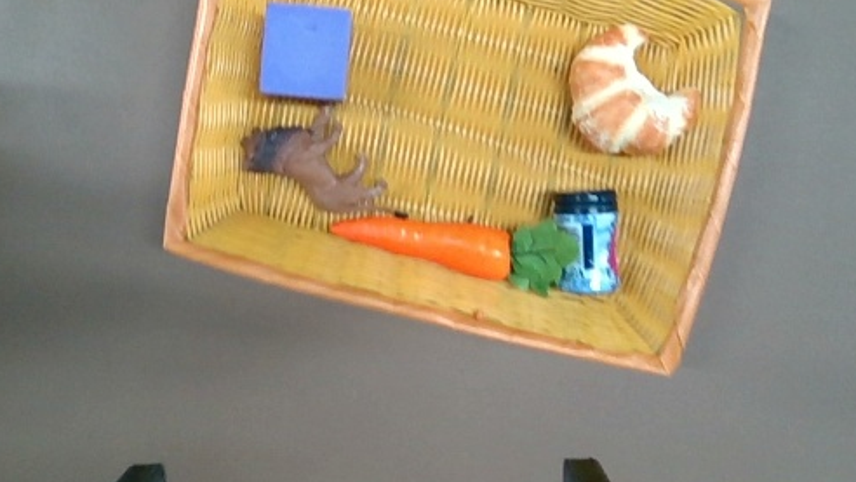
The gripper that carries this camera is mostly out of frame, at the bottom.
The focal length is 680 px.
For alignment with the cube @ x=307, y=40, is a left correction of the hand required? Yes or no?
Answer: Yes
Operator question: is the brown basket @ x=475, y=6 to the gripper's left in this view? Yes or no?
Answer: No
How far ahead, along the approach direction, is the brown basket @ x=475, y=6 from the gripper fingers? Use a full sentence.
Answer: The approach depth from the fingertips to the brown basket @ x=475, y=6 is about 389 millimeters.
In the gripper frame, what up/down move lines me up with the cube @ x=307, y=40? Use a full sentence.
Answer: In the end effector's frame, the vertical correction needed to align with the cube @ x=307, y=40 is 152 millimeters up.
